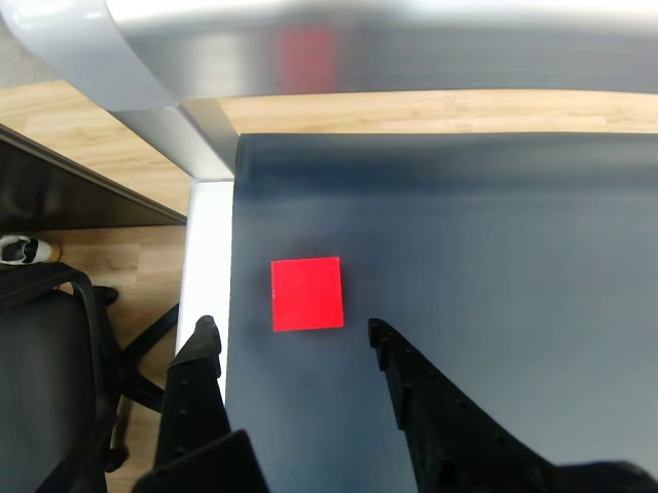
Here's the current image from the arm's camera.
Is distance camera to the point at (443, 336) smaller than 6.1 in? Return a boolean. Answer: False
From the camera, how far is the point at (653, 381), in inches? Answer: 7.4 in.
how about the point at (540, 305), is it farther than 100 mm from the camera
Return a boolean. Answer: True
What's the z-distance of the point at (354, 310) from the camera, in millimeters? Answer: 200 mm.
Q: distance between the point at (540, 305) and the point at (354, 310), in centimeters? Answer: 10.2 cm.
